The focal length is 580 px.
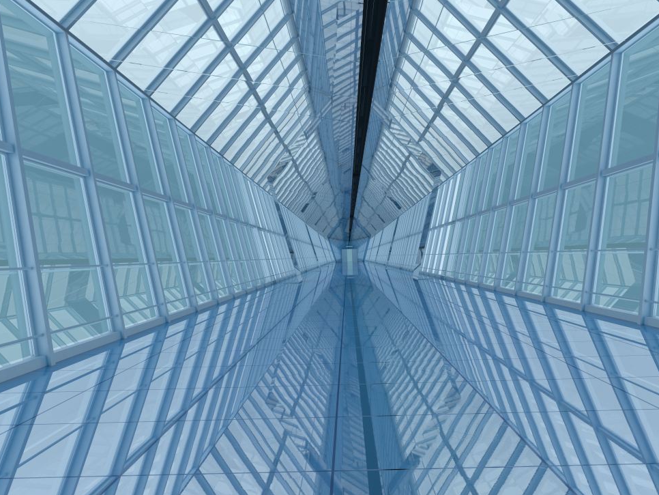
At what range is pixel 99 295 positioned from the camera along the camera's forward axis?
28.6 meters

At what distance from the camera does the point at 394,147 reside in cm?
1564

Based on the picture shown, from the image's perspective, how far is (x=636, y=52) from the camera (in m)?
35.5

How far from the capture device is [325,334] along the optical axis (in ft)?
26.8

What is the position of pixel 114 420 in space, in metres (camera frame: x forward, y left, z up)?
(4.20, 1.37, -1.05)

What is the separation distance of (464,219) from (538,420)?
19.3 m

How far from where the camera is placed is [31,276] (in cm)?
645

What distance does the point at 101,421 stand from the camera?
4.19m

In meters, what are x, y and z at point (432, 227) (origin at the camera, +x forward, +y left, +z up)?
(24.75, -4.25, 0.85)

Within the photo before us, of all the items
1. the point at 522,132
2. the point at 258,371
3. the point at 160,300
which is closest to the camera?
the point at 258,371

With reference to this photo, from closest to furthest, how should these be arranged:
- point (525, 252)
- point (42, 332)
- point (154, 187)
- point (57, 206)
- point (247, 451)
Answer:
point (247, 451) → point (42, 332) → point (525, 252) → point (154, 187) → point (57, 206)

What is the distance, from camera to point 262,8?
6343mm

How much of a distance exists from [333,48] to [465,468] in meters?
5.56

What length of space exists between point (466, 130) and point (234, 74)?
312 inches

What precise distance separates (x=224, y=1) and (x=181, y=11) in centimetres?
86

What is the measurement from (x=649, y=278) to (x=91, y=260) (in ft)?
86.1

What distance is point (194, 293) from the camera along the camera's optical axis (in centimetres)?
1240

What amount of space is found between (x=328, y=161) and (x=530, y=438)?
1448cm

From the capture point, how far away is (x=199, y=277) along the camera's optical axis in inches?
1025

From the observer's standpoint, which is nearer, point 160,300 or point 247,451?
point 247,451

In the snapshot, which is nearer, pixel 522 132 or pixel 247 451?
pixel 247 451

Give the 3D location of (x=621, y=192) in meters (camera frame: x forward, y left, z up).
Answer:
(30.67, -15.26, 2.81)

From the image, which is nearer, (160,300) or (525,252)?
(160,300)
